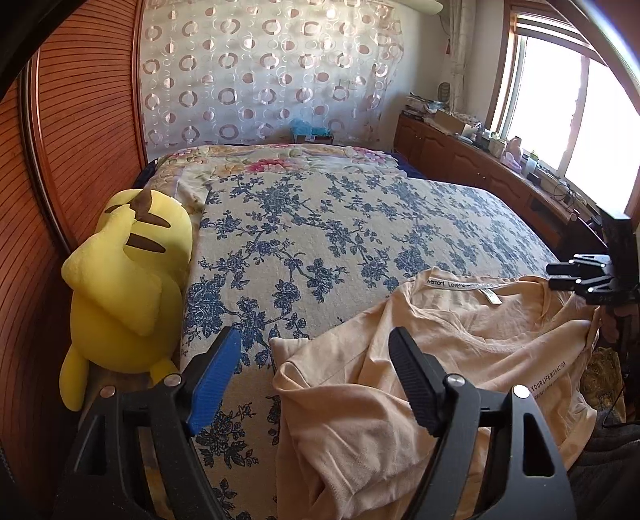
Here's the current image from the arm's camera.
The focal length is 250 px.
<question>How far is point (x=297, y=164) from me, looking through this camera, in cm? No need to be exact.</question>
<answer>Somewhere near 111 cm.</answer>
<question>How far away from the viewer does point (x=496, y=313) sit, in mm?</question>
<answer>Roughly 212 mm from the viewpoint.</answer>
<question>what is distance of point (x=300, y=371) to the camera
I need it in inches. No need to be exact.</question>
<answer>5 in from the camera.</answer>
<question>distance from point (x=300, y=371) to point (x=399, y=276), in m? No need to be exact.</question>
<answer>Approximately 0.16 m.</answer>
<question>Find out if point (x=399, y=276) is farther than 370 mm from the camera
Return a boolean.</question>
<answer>false</answer>
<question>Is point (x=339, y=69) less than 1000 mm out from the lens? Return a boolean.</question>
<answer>false</answer>
